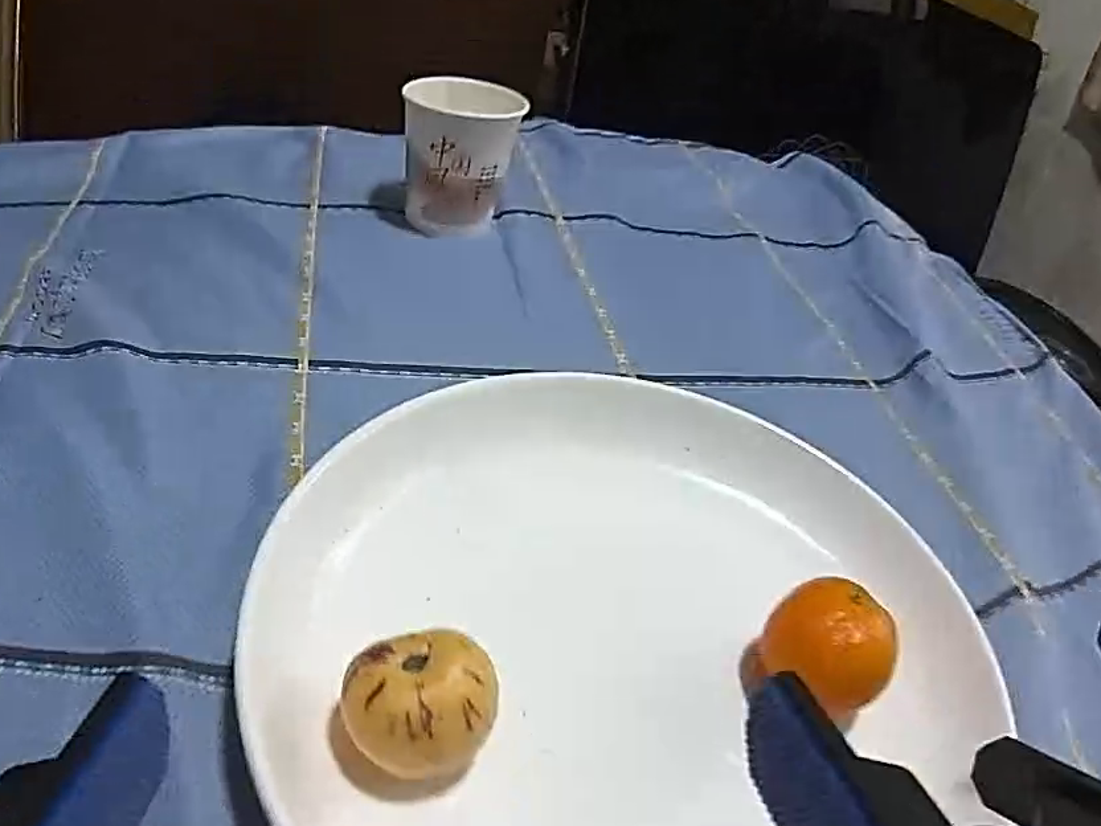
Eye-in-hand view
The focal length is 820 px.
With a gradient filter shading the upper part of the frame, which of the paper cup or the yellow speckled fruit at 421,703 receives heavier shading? the paper cup
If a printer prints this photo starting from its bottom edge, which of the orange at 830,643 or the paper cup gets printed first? the orange
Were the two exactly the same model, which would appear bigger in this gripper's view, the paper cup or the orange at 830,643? the orange
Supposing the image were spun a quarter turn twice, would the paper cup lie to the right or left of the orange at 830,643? right
